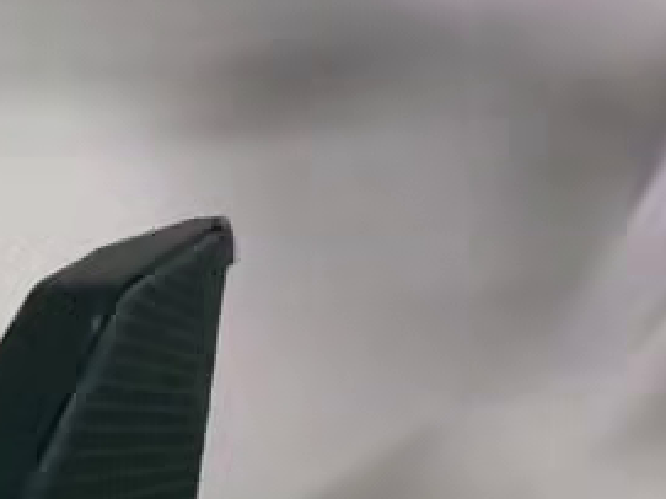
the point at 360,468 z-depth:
0.128 meters
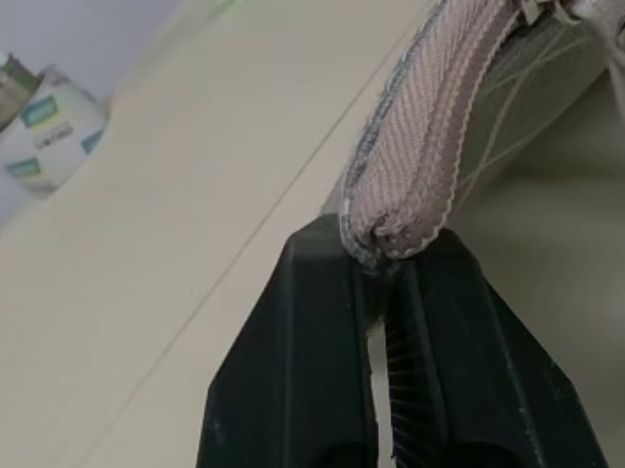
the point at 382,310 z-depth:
0.079 meters
